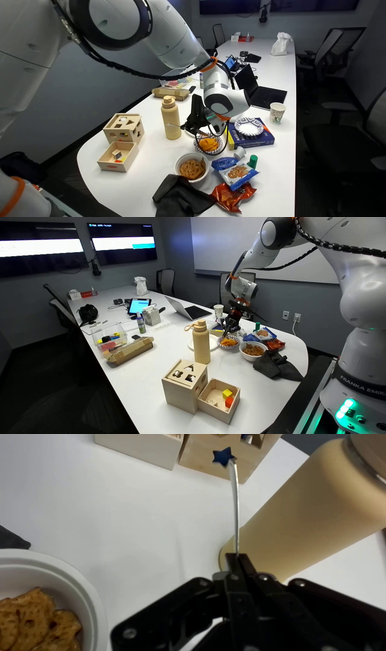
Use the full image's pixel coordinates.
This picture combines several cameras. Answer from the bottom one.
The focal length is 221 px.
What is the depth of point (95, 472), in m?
0.329
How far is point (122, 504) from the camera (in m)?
0.320
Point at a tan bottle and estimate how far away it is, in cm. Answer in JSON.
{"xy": [295, 515], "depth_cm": 20.9}
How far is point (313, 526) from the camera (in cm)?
20.1
